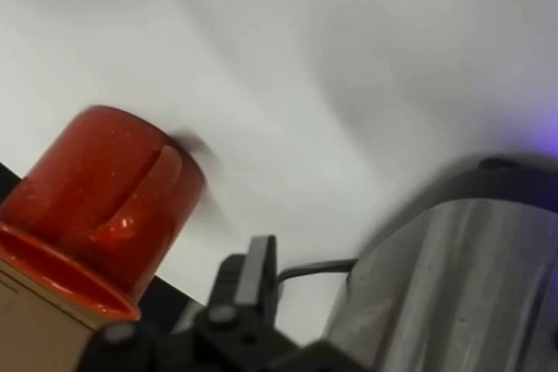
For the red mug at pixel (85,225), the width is 75 mm.
